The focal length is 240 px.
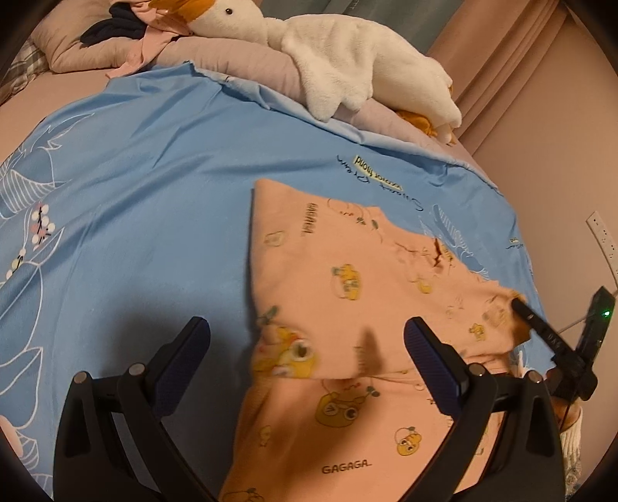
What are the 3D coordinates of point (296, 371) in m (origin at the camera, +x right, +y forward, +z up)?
(-0.007, 0.108, -0.059)

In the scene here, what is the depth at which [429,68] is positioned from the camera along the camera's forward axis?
0.38 meters

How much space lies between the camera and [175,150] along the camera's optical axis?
0.581 feet

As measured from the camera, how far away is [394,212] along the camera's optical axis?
0.29 metres

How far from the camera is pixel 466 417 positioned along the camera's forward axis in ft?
0.14

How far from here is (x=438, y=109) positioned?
1.430 ft

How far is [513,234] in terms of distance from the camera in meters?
0.54

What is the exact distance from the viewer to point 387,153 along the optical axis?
392 millimetres

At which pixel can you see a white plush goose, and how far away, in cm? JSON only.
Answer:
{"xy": [331, 53], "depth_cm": 32.8}

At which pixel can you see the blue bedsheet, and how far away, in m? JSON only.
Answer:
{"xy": [146, 201], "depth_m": 0.136}

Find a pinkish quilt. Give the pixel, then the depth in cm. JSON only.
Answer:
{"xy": [231, 58], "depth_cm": 29.0}

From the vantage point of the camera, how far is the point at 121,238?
0.376ft

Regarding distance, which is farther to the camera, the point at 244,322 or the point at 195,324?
the point at 244,322

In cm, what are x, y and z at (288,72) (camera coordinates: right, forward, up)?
(-3.6, 31.9, 30.8)

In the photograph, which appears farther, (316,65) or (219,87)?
(316,65)

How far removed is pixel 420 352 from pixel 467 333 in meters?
0.15

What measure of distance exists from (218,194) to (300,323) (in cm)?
11.5

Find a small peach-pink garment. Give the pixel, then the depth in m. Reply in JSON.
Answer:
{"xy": [347, 309], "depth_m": 0.141}

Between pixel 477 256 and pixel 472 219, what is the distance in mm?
149

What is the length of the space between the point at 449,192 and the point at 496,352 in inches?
15.41

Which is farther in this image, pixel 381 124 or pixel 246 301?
pixel 381 124

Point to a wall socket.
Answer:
(600, 231)
